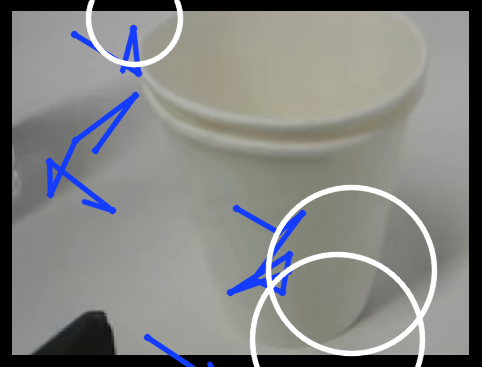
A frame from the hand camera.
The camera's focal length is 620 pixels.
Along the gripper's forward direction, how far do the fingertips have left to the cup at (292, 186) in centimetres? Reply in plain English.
About 3.0 cm, forward only.
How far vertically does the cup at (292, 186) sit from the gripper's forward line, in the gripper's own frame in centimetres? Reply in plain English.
You need 2.1 cm up.
